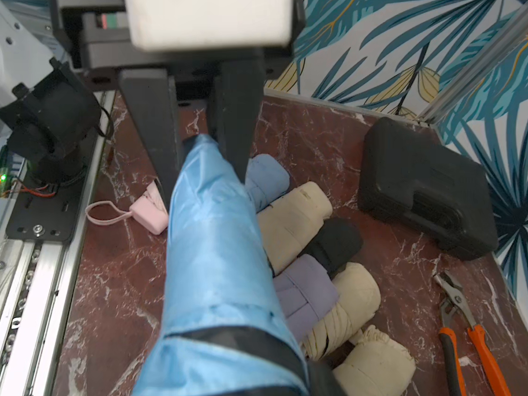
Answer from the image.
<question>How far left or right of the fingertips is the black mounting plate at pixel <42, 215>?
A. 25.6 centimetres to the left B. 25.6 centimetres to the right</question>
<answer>A.</answer>
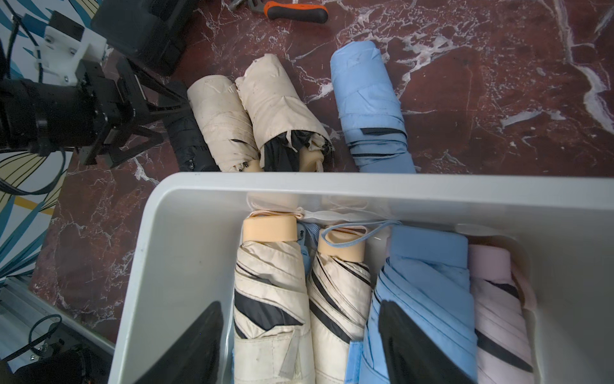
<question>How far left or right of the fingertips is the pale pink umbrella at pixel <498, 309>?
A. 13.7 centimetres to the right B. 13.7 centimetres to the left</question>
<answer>A.</answer>
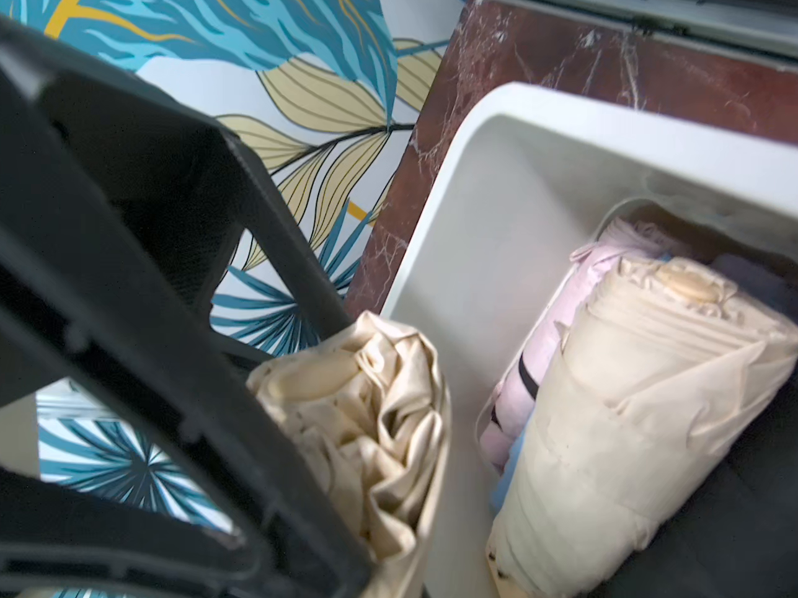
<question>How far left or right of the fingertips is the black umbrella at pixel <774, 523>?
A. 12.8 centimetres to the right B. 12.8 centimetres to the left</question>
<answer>A.</answer>
